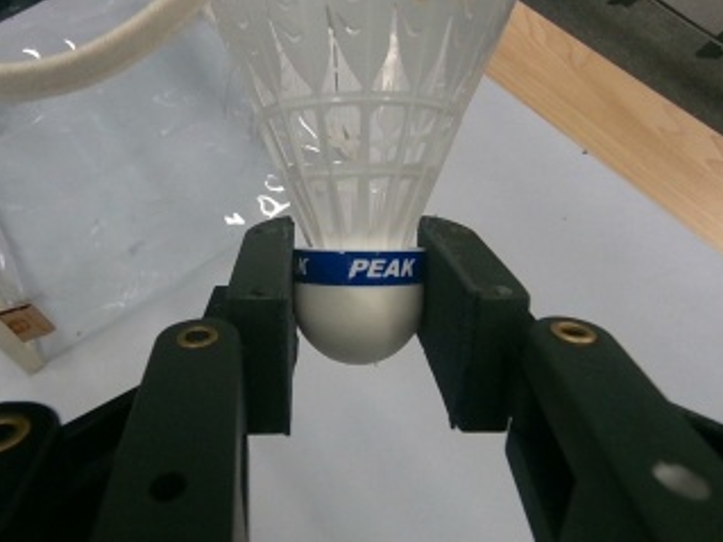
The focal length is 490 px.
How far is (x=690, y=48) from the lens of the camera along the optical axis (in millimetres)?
1349

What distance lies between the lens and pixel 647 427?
0.06 meters

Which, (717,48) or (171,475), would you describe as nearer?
(171,475)

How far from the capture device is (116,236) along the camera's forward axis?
31.4cm

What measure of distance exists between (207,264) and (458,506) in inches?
7.87

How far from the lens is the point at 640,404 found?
2.41 inches

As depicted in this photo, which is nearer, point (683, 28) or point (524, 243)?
point (524, 243)

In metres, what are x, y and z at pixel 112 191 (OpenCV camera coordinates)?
(-0.174, -0.055, 0.329)

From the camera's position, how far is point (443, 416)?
273 mm

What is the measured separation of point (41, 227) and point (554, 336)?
348mm

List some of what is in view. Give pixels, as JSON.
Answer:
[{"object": "white shuttlecock", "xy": [361, 178]}]

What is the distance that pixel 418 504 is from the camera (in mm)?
255

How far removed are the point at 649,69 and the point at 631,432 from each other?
1.55 m

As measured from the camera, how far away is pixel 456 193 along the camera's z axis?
33.0 cm

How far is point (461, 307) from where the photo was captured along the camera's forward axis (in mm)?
81

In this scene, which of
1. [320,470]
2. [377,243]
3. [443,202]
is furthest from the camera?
[443,202]

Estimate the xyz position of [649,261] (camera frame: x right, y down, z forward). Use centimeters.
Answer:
(17.3, -0.6, 31.1)

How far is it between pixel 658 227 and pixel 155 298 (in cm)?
31.6
